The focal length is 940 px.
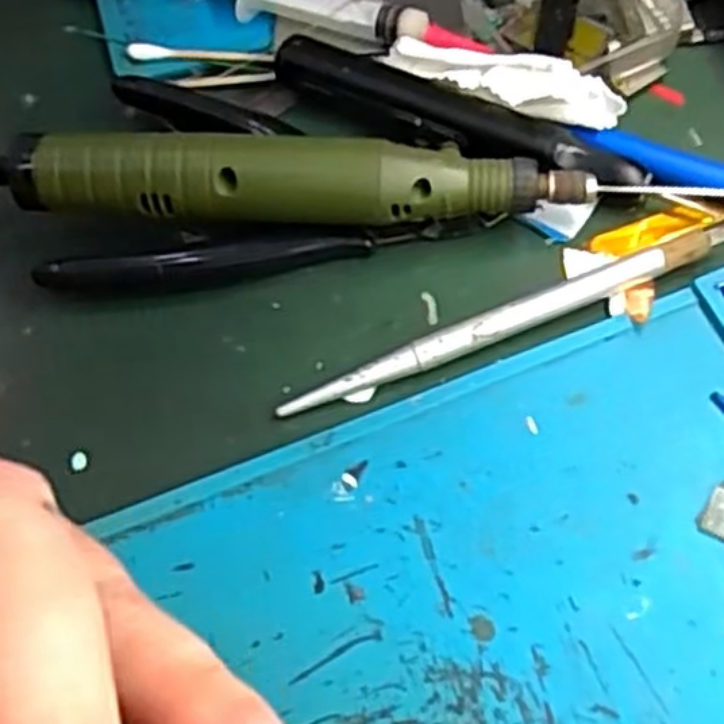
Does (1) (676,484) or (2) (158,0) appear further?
(2) (158,0)

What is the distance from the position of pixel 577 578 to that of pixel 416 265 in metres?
0.10

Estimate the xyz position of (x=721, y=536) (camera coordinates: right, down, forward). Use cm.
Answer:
(9.0, 4.4, 22.4)

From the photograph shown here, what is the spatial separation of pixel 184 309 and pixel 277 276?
2.8 centimetres

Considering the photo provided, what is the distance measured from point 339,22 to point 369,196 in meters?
0.09

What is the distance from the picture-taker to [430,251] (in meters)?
0.28

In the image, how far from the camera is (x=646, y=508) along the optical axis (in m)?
0.23

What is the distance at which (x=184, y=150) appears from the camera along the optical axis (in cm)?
27.1

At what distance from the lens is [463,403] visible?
9.96 inches

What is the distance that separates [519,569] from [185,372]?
0.352ft

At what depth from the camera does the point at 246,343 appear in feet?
0.90

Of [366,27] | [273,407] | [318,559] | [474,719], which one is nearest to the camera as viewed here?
[474,719]

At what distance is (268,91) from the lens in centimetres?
32.0

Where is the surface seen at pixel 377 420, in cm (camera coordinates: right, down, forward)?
(0.5, 1.5, 25.5)

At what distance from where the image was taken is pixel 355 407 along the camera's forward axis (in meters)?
0.26

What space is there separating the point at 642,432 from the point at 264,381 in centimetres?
10.5

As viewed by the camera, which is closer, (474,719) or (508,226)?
(474,719)

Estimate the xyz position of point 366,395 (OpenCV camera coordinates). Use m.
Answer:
(0.002, 0.009, 0.262)

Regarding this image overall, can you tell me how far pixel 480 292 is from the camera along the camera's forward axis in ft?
0.90

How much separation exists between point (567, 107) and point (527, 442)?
10.6 centimetres

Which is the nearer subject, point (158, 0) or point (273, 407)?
point (273, 407)

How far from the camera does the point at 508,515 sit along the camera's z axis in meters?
0.24

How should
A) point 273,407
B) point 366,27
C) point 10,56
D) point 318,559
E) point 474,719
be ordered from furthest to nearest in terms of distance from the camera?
1. point 10,56
2. point 366,27
3. point 273,407
4. point 318,559
5. point 474,719
